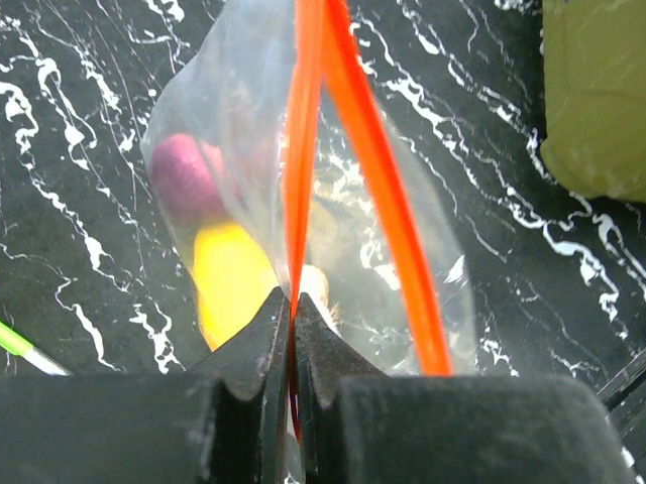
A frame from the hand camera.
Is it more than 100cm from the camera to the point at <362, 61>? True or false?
false
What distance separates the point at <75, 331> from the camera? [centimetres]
33.3cm
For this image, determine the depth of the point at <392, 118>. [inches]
16.3in
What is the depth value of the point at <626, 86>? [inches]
12.1in
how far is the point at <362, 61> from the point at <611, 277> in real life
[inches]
11.9in
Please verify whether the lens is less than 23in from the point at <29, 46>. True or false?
true
